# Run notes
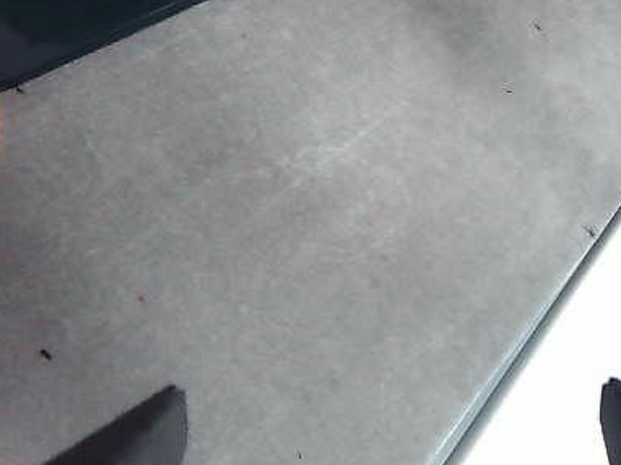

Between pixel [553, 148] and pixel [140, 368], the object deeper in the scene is pixel [553, 148].
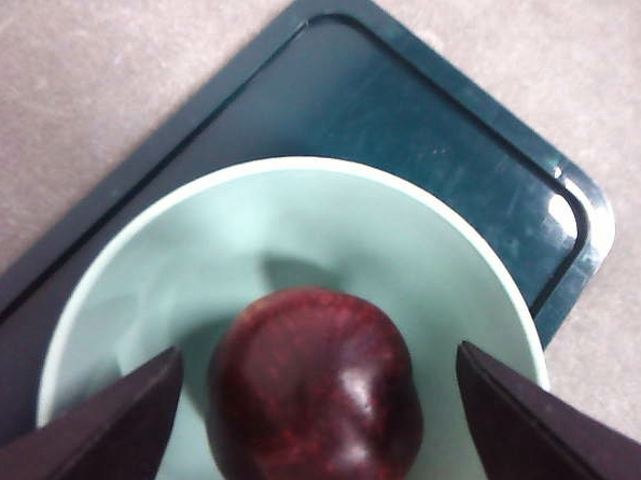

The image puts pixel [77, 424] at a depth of 8.5 centimetres.
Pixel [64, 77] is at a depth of 19.2 centimetres.
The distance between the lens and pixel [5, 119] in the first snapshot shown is 34.8 centimetres.
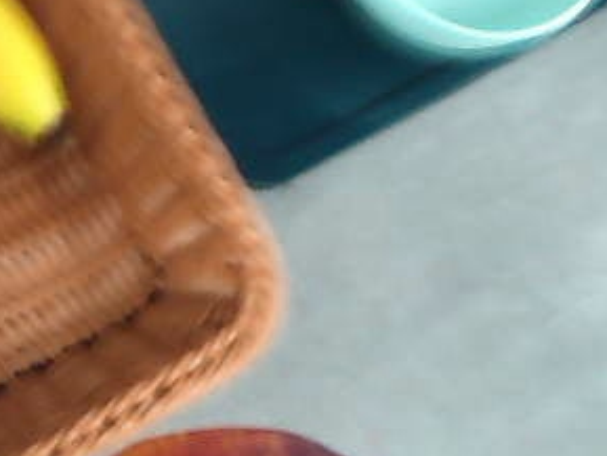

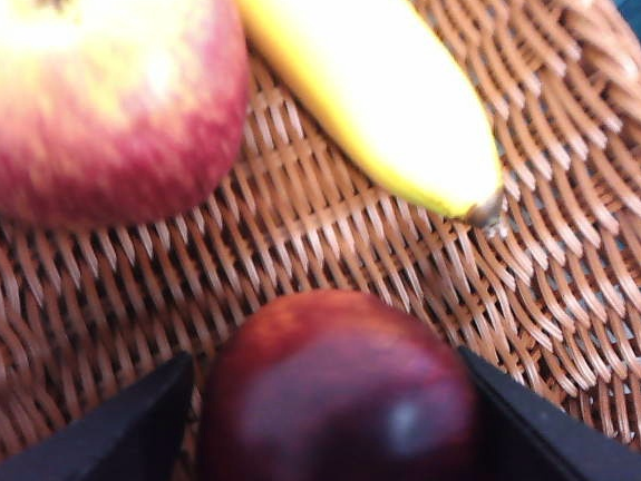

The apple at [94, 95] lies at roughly 9.0 centimetres from the camera.
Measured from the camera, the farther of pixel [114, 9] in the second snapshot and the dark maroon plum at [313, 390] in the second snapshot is pixel [114, 9] in the second snapshot.
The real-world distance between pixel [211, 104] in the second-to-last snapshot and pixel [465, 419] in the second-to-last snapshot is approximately 17.2 centimetres.
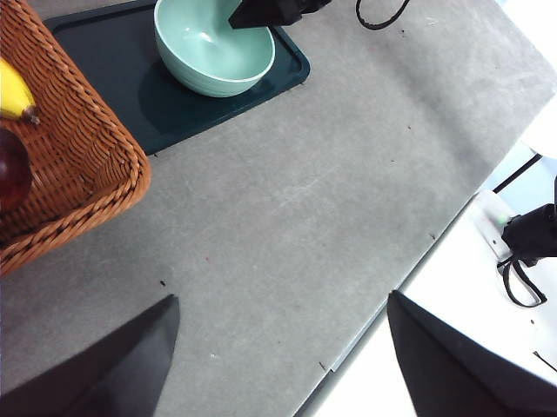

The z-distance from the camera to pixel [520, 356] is 46.7 centimetres.
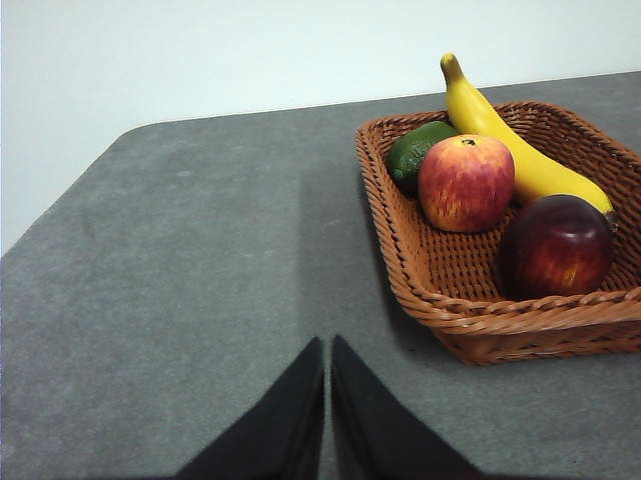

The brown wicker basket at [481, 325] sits 21.8 centimetres from the camera.
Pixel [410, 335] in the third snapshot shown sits 41.0 centimetres from the camera.
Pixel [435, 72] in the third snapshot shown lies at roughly 42.9 centimetres from the camera.
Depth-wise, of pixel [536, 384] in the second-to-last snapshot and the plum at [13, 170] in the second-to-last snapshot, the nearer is pixel [536, 384] in the second-to-last snapshot.
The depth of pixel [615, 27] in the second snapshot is 23.3 centimetres.
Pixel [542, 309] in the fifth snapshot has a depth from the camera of 51.5 centimetres.
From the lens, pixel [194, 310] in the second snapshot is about 16.2 centimetres away.
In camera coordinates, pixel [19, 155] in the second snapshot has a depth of 18.2 centimetres.
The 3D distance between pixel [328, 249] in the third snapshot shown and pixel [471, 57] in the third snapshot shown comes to 10.8 centimetres.
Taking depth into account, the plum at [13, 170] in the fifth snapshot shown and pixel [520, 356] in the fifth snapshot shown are 53.9 centimetres apart.
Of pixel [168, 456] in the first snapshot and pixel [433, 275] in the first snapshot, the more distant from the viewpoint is pixel [433, 275] in the first snapshot.
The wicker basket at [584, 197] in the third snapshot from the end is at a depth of 13.0 centimetres.
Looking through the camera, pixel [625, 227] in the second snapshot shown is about 20.9 centimetres away.
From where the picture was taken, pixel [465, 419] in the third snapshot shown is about 40.9 centimetres away.
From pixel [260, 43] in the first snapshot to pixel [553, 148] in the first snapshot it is 20.5 centimetres.
